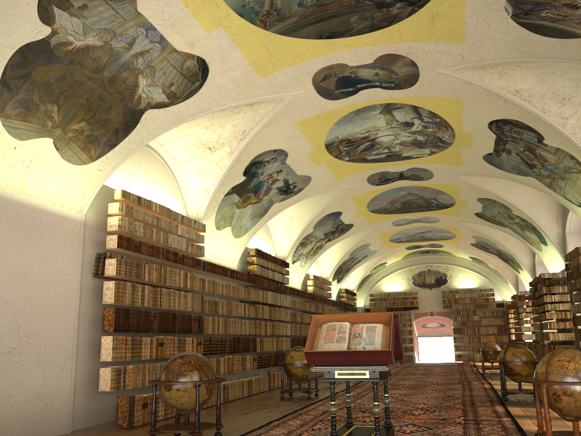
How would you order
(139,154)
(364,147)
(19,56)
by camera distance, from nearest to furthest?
(19,56), (139,154), (364,147)

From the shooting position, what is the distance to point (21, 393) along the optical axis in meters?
8.71

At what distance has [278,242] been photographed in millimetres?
22203

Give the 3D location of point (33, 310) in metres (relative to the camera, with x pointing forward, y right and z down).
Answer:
(9.15, -4.49, 1.62)

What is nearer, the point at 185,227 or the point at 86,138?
the point at 86,138

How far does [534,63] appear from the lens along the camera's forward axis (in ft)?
34.5

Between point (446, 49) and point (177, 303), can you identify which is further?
point (177, 303)

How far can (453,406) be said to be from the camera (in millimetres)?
11950

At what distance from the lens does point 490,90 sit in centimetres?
1185

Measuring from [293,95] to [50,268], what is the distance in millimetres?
6577

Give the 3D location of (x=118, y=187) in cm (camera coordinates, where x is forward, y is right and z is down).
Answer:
(1203, -393, -69)

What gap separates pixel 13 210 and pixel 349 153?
10.4 metres

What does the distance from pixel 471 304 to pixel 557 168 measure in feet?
78.9

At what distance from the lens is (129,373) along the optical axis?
10.7 m

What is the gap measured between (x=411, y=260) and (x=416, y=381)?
19.5 meters

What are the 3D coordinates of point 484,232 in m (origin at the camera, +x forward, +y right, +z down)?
(26.39, 9.79, 0.72)

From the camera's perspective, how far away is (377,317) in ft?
25.7

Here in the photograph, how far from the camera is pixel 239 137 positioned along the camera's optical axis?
537 inches

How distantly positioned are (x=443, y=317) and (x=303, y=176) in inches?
919

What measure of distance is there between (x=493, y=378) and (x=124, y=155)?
16426 mm

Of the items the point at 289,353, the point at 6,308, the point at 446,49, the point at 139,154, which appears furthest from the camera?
the point at 289,353

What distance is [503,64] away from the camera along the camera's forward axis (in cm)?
1078

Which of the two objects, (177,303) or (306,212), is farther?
(306,212)
